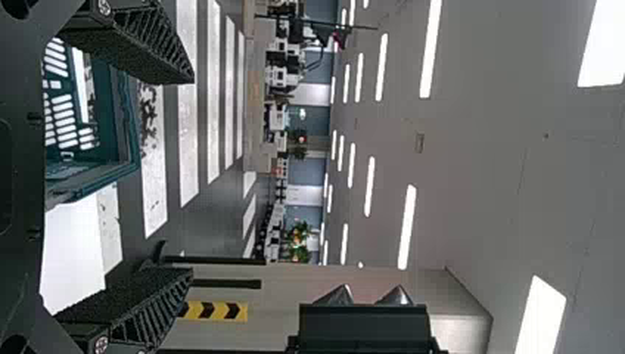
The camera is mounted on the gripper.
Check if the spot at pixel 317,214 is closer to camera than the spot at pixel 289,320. no
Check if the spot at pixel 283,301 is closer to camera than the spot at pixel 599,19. no
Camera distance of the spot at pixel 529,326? about 208 centimeters
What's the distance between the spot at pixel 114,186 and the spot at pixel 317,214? about 1052 centimeters
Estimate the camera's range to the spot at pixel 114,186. about 195 centimeters
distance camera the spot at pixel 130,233 about 218 centimeters
